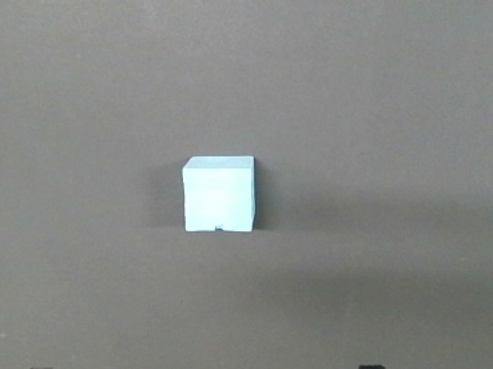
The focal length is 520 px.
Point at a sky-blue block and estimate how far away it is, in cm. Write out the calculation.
Location: (218, 182)
Edge pixels: (185, 193), (253, 193)
Size in pixels = 253 - 185 = 68 px
True size: about 6.1 cm
Depth = focal length * true size / size in pixels = 520 * 6.1 / 68 = 46.6 cm
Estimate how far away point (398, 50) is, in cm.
48.0
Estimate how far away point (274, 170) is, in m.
0.515
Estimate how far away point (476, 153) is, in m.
0.500
